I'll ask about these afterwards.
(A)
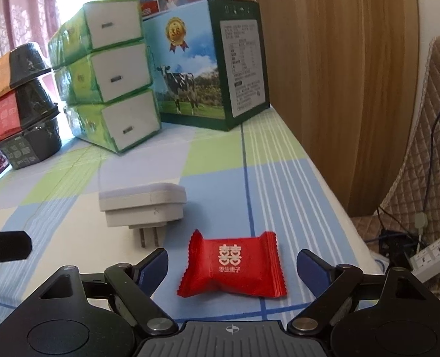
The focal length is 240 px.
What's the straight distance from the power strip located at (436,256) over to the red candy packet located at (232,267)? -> Best guess: 468mm.
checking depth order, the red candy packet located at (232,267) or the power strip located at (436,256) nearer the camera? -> Pretty sure it's the red candy packet.
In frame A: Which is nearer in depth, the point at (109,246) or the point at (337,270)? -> That's the point at (337,270).
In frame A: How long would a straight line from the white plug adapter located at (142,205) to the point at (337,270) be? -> The distance is about 135mm.
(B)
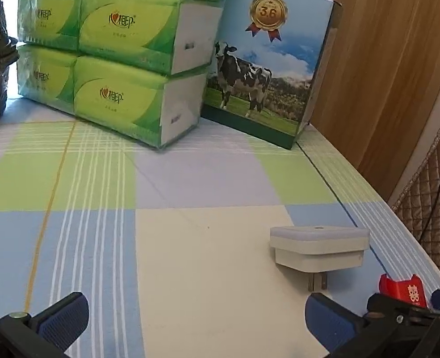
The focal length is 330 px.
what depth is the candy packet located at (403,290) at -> That's 222mm.
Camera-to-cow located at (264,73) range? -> Around 399mm.
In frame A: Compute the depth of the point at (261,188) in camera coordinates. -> Looks like 244mm.
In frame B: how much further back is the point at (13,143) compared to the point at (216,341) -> I'd say 134mm.
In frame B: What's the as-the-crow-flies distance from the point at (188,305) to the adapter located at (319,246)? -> Roughly 96mm in a straight line.
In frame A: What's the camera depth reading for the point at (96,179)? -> Close to 321mm.
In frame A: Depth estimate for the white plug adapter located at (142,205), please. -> The camera is 173mm from the white plug adapter located at (142,205).
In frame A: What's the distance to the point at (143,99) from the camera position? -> That's 373mm.
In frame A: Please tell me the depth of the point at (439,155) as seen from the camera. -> 400mm from the camera.
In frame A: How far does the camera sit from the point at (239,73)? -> Maybe 352mm.
